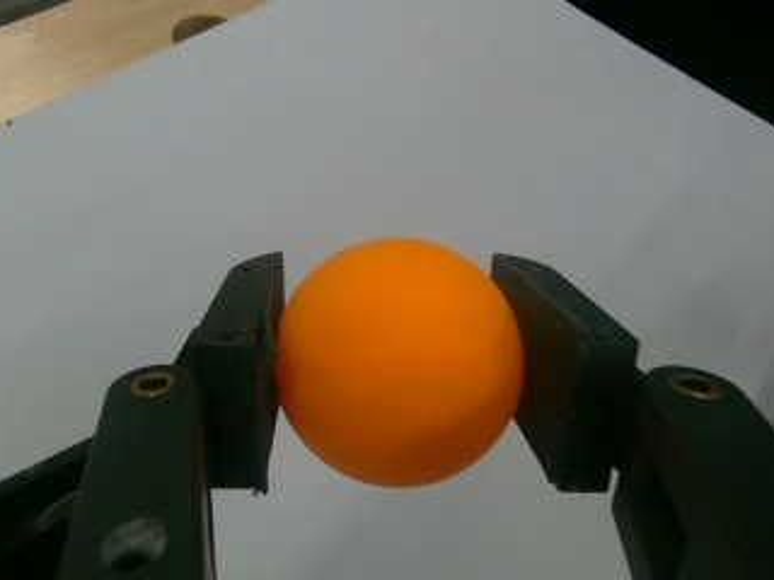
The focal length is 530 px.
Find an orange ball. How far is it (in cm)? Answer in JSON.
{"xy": [417, 416], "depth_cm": 7.9}
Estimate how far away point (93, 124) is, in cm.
29.1
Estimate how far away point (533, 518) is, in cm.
21.9
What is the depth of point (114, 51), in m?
0.352
